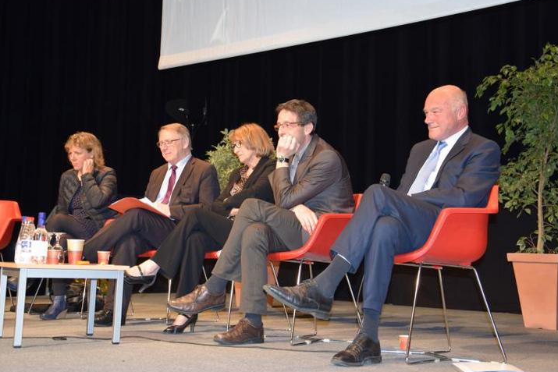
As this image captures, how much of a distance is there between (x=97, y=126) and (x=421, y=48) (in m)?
3.43

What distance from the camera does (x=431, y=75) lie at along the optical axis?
5.76 meters

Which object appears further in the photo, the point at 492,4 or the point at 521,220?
the point at 521,220

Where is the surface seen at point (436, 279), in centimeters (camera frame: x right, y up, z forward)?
(127, -75, 569)

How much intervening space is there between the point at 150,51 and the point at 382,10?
3.42m

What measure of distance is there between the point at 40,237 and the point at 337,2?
2.91 metres

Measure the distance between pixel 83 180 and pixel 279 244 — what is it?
179 cm

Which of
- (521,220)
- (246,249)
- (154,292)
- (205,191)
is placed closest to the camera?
(246,249)

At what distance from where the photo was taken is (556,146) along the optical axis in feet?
14.9

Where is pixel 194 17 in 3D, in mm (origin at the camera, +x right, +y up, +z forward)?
(-739, 1477, 6176)

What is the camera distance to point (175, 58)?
6293 millimetres

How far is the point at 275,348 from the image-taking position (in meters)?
3.09

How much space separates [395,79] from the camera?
599 cm

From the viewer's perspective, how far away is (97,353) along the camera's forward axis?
2828 mm

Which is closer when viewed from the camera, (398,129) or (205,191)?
(205,191)

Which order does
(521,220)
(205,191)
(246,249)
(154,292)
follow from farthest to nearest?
(154,292)
(521,220)
(205,191)
(246,249)

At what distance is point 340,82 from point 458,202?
3540 mm

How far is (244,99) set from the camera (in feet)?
23.7

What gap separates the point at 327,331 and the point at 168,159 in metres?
1.48

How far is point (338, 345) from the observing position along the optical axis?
3.27 metres

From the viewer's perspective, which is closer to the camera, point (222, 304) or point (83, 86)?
point (222, 304)

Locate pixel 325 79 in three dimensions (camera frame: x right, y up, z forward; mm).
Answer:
(431, 985, 6495)

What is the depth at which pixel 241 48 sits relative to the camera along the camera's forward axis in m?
5.79
